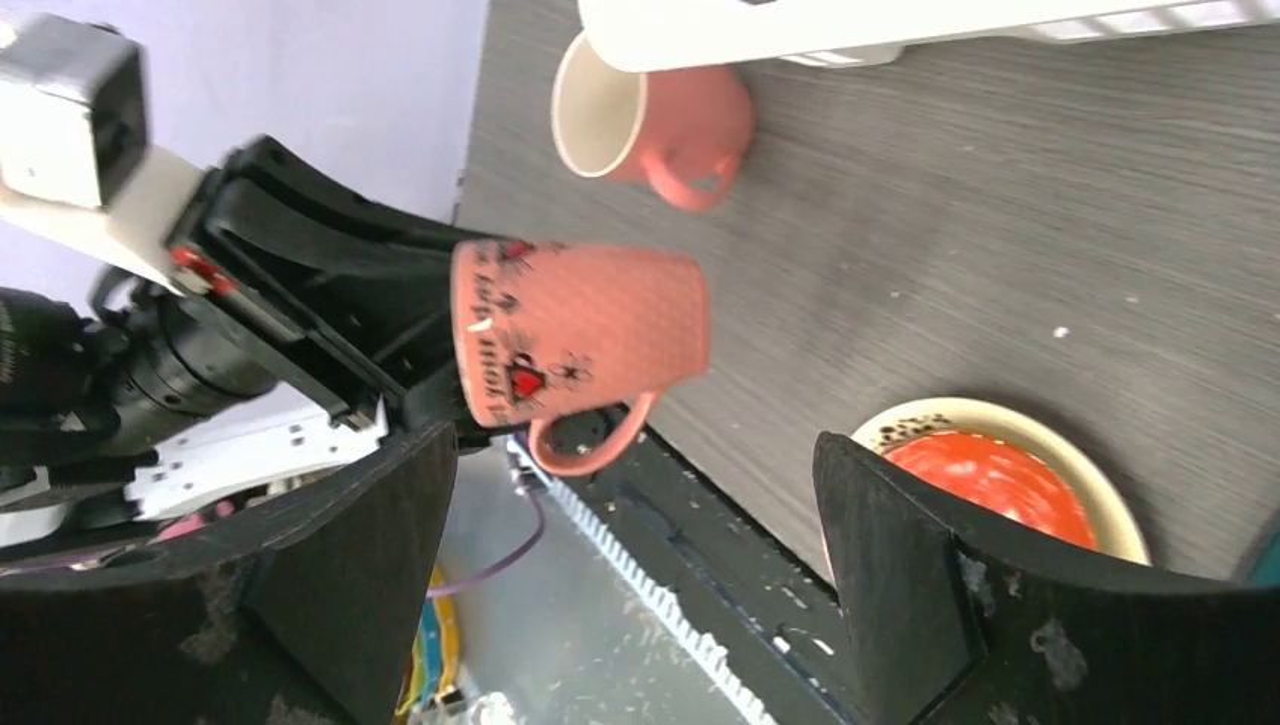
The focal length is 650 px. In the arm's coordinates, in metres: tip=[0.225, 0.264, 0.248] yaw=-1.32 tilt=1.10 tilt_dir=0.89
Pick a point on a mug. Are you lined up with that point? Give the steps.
Mug: at (580, 316)
Spot straight below the gripper: (1023, 376)
Offset right in the image ≈ -0.069 m
Offset up in the image ≈ 0.027 m
Image right, in the arm's axes = (cos(yaw), sin(yaw)) = (cos(-1.32), sin(-1.32)) = (0.248, -0.969)
Image up, in the arm's axes = (-sin(yaw), cos(yaw)) = (0.969, 0.248)
Move = offset right × image right + offset up × image up = -0.069 × (0.248, -0.969) + 0.027 × (0.969, 0.248) = (0.009, 0.074) m
Target = tip + move = (0.225, 0.264) + (0.009, 0.074) = (0.234, 0.338) m
Distance to move = √(0.009² + 0.074²) = 0.075 m
Lined up (within 0.02 m)? 0.075 ≥ 0.02, so no
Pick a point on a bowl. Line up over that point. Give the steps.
Bowl: at (926, 416)
Spot straight below the gripper: (1023, 376)
Offset right in the image ≈ -0.038 m
Offset up in the image ≈ -0.022 m
Image right, in the arm's axes = (cos(yaw), sin(yaw)) = (cos(-1.32), sin(-1.32)) = (0.248, -0.969)
Image up, in the arm's axes = (-sin(yaw), cos(yaw)) = (0.969, 0.248)
Move = offset right × image right + offset up × image up = -0.038 × (0.248, -0.969) + (-0.022) × (0.969, 0.248) = (-0.031, 0.031) m
Target = tip + move = (0.225, 0.264) + (-0.031, 0.031) = (0.194, 0.295) m
Distance to move = √((-0.031)² + 0.031²) = 0.044 m
Lined up to begin with (within 0.02 m)? 0.044 ≥ 0.02, so no
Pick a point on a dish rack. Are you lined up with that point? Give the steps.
Dish rack: at (651, 33)
Spot straight below the gripper: (1023, 376)
Offset right in the image ≈ -0.087 m
Offset up in the image ≈ 0.138 m
Image right, in the arm's axes = (cos(yaw), sin(yaw)) = (cos(-1.32), sin(-1.32)) = (0.248, -0.969)
Image up, in the arm's axes = (-sin(yaw), cos(yaw)) = (0.969, 0.248)
Move = offset right × image right + offset up × image up = -0.087 × (0.248, -0.969) + 0.138 × (0.969, 0.248) = (0.112, 0.119) m
Target = tip + move = (0.225, 0.264) + (0.112, 0.119) = (0.337, 0.383) m
Distance to move = √(0.112² + 0.119²) = 0.163 m
Lined up (within 0.02 m)? 0.163 ≥ 0.02, so no
